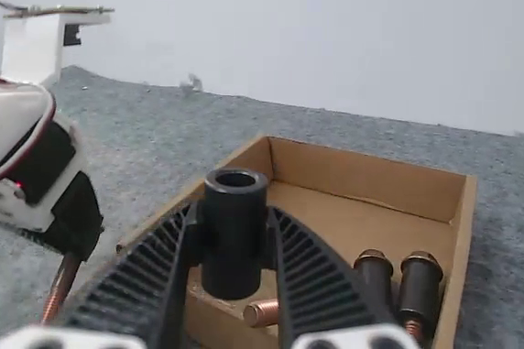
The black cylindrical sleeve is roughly 1.6 cm across.
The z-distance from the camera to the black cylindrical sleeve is 10.6 cm.
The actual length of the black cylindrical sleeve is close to 3.5 cm.
